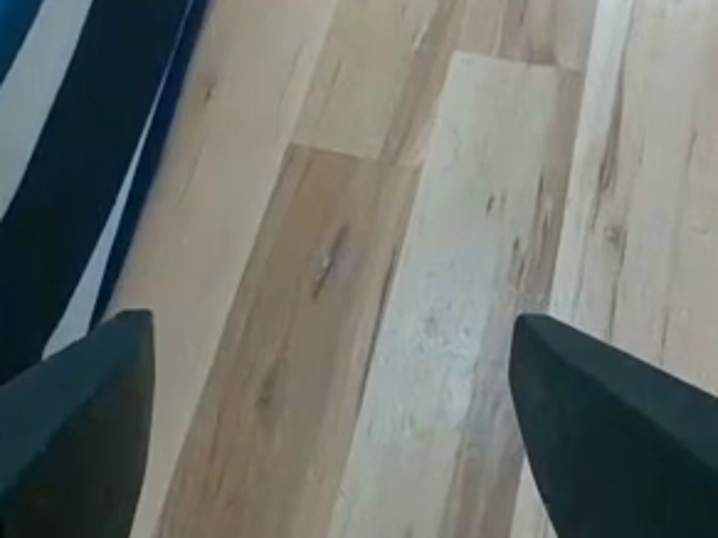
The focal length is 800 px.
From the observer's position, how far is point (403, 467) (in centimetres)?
21.8

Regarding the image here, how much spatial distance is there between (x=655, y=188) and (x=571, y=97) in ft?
0.133

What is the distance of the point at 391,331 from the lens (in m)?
0.234

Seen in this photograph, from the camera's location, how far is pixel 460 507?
214 mm

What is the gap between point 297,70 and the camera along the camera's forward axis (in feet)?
0.900

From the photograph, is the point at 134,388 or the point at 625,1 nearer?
the point at 134,388

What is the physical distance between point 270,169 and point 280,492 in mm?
101

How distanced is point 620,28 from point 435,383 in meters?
0.143

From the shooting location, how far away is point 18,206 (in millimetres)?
144

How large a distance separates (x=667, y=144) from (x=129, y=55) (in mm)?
168

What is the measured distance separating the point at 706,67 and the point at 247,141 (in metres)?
0.153

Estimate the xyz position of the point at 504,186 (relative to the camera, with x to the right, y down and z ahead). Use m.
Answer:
(0.044, -0.026, 0.255)

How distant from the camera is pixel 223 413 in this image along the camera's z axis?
0.223 meters

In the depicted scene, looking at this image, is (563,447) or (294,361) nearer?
(563,447)

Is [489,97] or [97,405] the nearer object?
[97,405]

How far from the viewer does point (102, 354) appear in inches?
3.47

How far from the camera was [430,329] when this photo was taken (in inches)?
9.25

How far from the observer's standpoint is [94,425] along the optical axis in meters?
0.078

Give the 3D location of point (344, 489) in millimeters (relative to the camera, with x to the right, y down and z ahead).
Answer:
(-5, 58, 215)

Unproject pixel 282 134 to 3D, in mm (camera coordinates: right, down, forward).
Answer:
(-26, -45, 263)

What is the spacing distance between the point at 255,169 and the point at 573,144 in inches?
4.00
